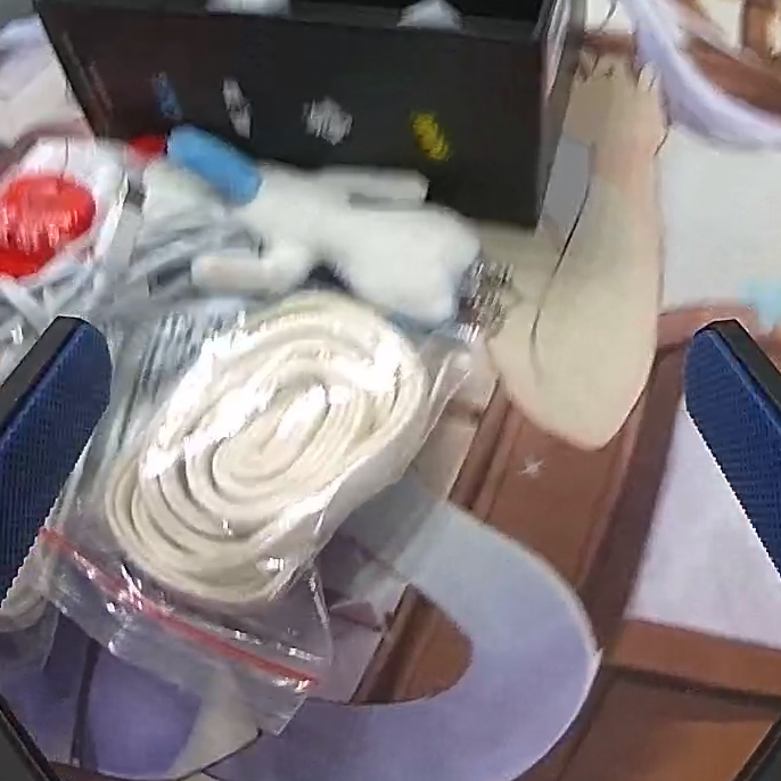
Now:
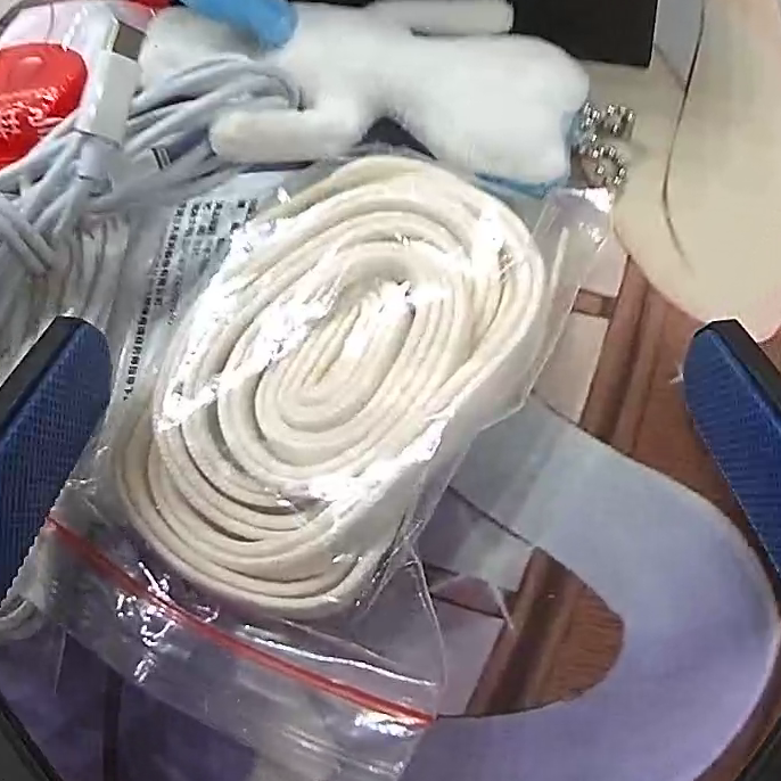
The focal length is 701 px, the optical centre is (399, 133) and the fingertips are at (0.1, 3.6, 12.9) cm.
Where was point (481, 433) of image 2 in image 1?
[372, 494]
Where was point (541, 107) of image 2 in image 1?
[437, 267]
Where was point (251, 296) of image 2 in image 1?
[213, 388]
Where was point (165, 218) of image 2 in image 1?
[152, 326]
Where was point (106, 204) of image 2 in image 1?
[109, 314]
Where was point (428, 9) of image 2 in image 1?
[362, 178]
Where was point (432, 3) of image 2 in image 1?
[365, 173]
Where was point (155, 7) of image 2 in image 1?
[149, 153]
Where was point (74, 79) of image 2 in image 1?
[85, 210]
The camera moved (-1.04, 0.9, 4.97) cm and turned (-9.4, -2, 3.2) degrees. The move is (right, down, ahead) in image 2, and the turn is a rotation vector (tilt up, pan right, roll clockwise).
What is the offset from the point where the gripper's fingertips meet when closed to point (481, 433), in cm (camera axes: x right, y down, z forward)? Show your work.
Same point in image 1: (372, 494)
Lens distortion: too large to triangulate
Depth by eye ≈ 11.7 cm
Right of the camera ≈ 1.5 cm
Down from the camera ≈ 5.4 cm
From the fingertips = (right, down, depth) - fingertips = (1.5, 5.4, 11.7) - (0.1, 3.6, 12.9) = (1.4, 1.8, -1.2) cm
Would closing now pinch that exact spot? maybe
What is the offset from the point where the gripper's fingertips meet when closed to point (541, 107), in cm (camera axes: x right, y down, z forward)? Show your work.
Same point in image 1: (437, 267)
Lens distortion: small
With the camera's turn undone = (437, 267) rotated by (9.4, 2, -3.2) degrees = (465, 148)
Shift in x = 465 - 541 = -76 px
Pixels from centre = 465 - 399 = 66 px
Depth = (focal length * move right - pixels from centre * move ahead) / shift = (701 * (-1.04) - 66 * 4.97) / (-76) = (-729.04 - 328.02) / (-76) = -1057.06 / (-76) = 13.9 cm
Right of the camera = (x - centre x) * depth / focal length = (541 - 399) * 13.9 / 701 = 2.8 cm
Down from the camera = (y - centre y) * depth / focal length = (107 - 133) * 13.9 / 701 = -0.5 cm
From the fingertips = (right, down, depth) - fingertips = (2.8, -0.5, 13.9) - (0.1, 3.6, 12.9) = (2.7, -4.1, 1.0) cm
Would closing now pinch that exact spot? no
